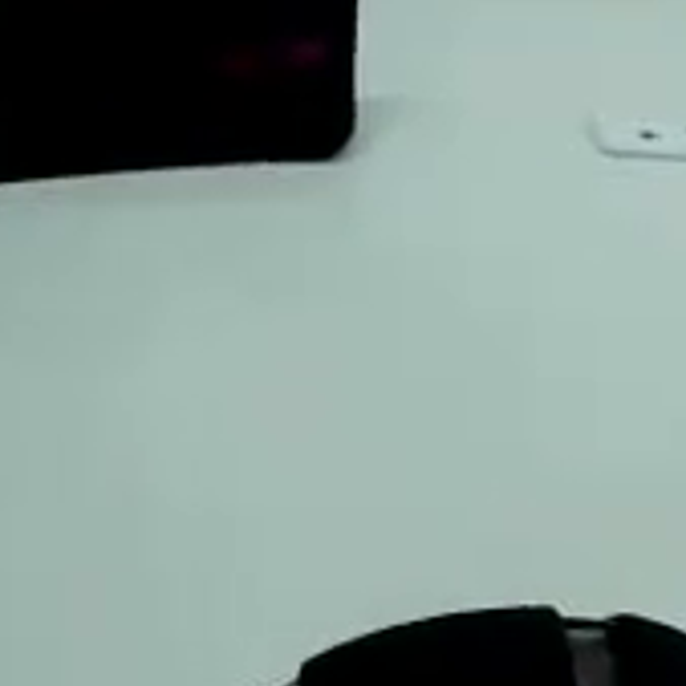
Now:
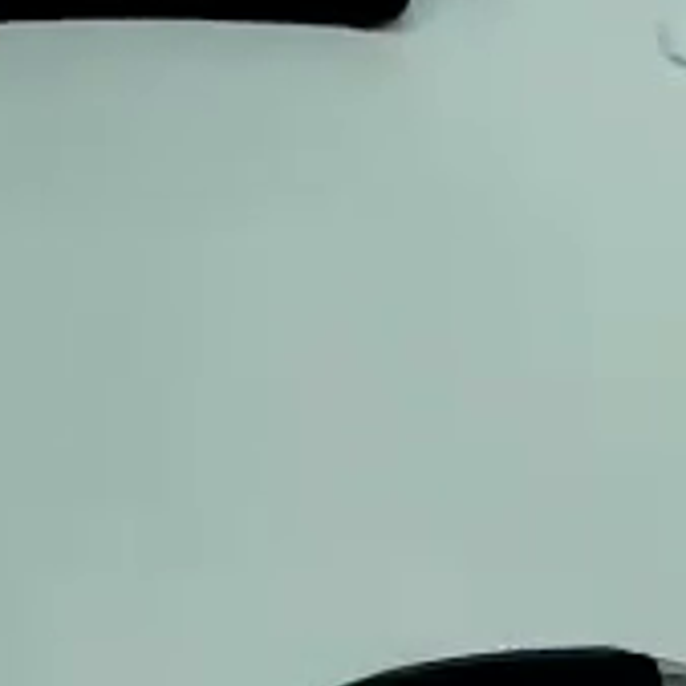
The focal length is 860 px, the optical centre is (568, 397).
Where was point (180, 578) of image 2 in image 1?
[185, 655]
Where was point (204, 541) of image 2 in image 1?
[204, 623]
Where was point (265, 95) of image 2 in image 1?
[230, 232]
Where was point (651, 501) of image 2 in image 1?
[607, 547]
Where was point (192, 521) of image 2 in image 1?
[192, 607]
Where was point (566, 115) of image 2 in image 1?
[507, 217]
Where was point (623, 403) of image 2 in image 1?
[575, 466]
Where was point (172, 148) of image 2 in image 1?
[149, 287]
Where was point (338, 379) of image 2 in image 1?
[314, 473]
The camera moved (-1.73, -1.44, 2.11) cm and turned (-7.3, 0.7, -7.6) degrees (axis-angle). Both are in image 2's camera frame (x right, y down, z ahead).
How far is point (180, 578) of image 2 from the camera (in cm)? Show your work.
In image 1: (185, 655)
Lens distortion: too large to triangulate
Depth by eye ≈ 17.6 cm
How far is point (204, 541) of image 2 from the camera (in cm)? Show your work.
In image 1: (204, 623)
Lens distortion: too large to triangulate
Depth by eye ≈ 18.4 cm
